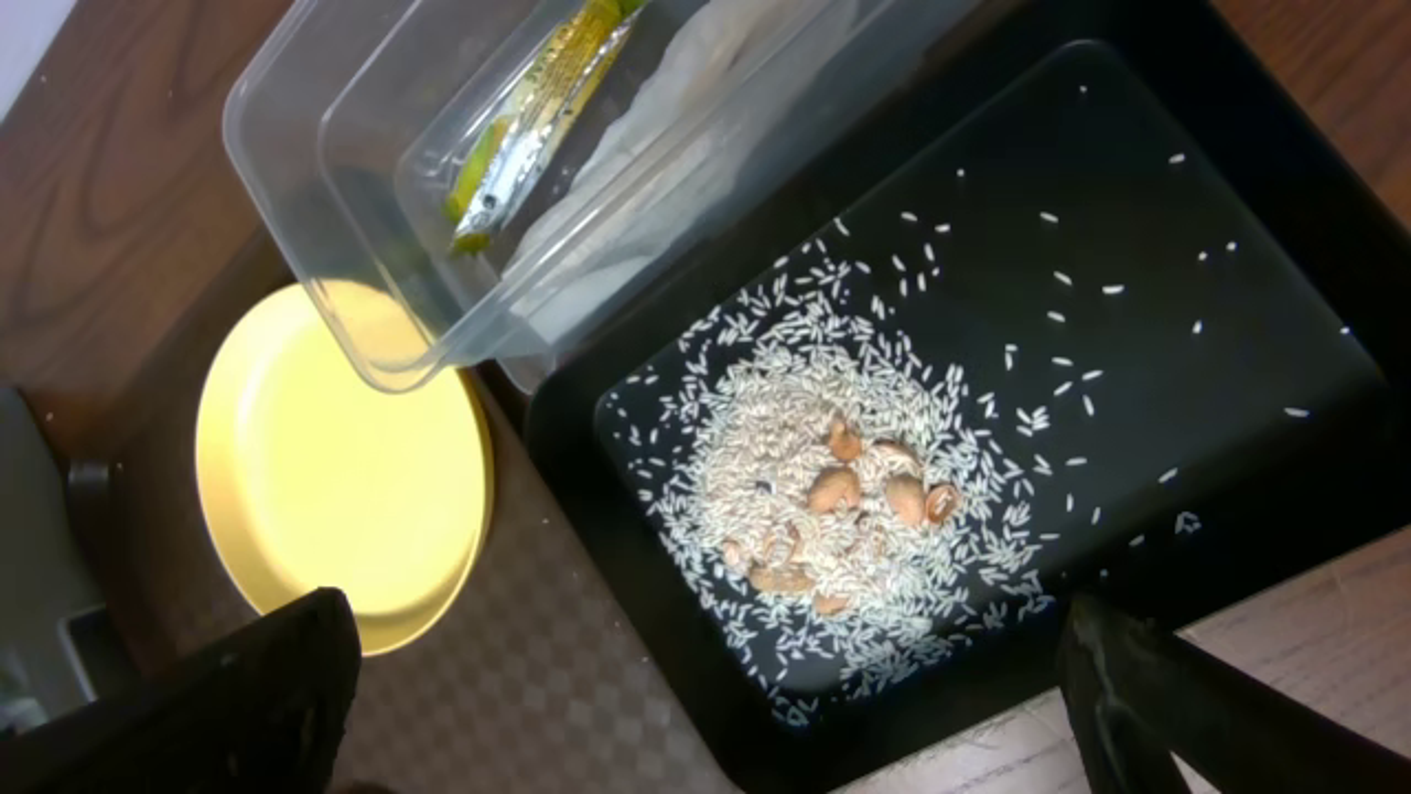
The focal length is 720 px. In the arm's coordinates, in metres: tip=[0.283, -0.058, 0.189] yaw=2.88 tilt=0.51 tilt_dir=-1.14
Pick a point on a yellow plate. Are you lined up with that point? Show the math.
Yellow plate: at (340, 466)
Spot straight below the gripper: (870, 464)
Offset right in the picture ≈ -0.268 m
Offset up in the picture ≈ -0.016 m
Picture right, in the arm's axes = (cos(yaw), sin(yaw)) = (cos(2.88), sin(2.88)) = (-0.966, 0.259)
Picture up, in the arm's axes = (-sin(yaw), cos(yaw)) = (-0.259, -0.966)
Move = offset right · picture right + offset up · picture up = -0.268 · (-0.966, 0.259) + (-0.016) · (-0.259, -0.966) = (0.263, -0.054) m
New position = tip + move = (0.283, -0.058) + (0.263, -0.054) = (0.546, -0.112) m
Distance to move = √(0.263² + (-0.054)²) = 0.268 m
Lined up (within 0.02 m)? 0.268 ≥ 0.02, so no
